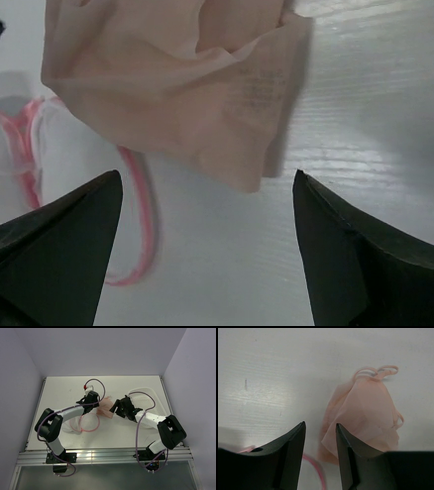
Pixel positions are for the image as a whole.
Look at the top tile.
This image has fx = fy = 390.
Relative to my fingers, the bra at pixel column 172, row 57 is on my left.
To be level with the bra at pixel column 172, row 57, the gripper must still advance 5.8 cm.
